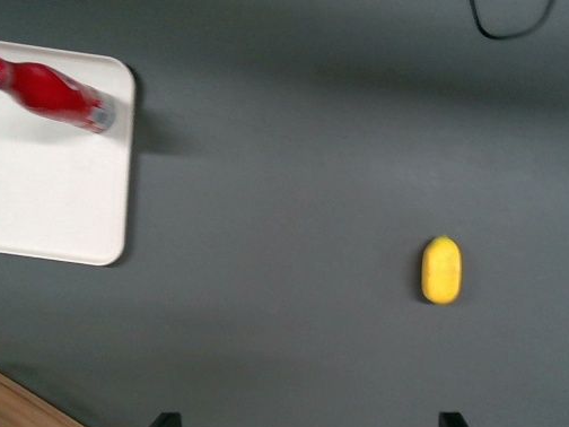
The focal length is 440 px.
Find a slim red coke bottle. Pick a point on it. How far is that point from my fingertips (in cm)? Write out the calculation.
Where the fingertips would meet: pixel (305, 421), depth ≈ 15.5 cm
Slim red coke bottle: pixel (45, 90), depth ≈ 44.2 cm
Forward = object depth - fingertip depth = 44.2 - 15.5 = 28.7 cm
Right of the fingertips ≈ -28.5 cm
Down from the fingertips ≈ -23.9 cm
Distance = √(forward² + right² + down²) = √(28.7² + (-28.5)² + (-23.9)²) = 47.0 cm
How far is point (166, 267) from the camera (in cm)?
59.1
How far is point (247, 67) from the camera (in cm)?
55.5
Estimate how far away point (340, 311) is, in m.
0.602
